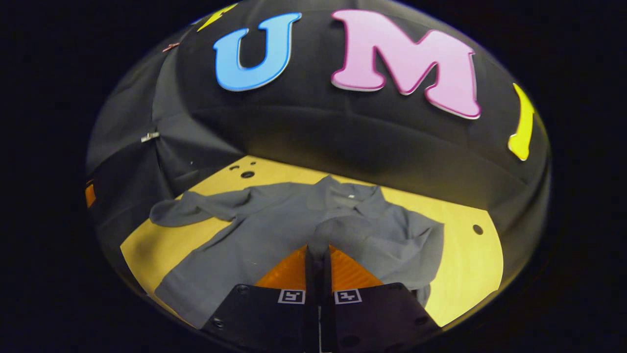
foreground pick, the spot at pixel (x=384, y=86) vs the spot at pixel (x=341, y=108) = spot at pixel (x=384, y=86)
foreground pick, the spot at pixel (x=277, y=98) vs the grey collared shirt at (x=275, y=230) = grey collared shirt at (x=275, y=230)
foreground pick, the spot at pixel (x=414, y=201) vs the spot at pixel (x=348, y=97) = spot at pixel (x=348, y=97)
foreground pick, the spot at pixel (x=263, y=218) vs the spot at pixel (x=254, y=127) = spot at pixel (x=263, y=218)
